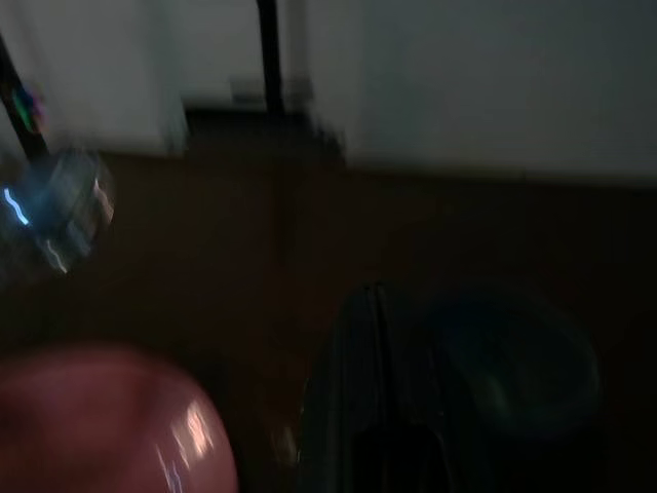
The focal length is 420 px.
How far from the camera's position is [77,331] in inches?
12.80

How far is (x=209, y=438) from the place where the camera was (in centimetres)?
23.7

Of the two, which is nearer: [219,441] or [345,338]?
[345,338]

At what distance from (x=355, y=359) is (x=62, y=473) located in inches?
9.73

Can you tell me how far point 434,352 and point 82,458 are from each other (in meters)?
0.25

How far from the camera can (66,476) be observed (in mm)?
236

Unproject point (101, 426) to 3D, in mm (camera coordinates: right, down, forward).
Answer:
(-136, 108, 254)

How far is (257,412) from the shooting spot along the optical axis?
0.26m

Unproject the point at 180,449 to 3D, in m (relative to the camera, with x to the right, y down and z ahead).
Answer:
(-0.081, 0.111, 0.232)

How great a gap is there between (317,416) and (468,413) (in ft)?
0.09

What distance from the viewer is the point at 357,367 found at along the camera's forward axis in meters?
0.07

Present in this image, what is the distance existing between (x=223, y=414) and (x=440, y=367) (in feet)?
0.72

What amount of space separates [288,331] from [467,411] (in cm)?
25.7

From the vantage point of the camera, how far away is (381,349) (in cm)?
7.6

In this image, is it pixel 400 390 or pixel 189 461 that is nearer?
pixel 400 390

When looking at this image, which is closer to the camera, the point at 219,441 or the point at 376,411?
the point at 376,411

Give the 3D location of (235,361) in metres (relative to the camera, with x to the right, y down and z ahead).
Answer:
(-0.065, 0.081, 0.297)

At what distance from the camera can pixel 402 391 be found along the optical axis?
0.07m

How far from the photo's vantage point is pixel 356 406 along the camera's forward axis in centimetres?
6.6

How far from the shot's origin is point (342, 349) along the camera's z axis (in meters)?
0.08

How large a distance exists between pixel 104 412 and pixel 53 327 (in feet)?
0.36
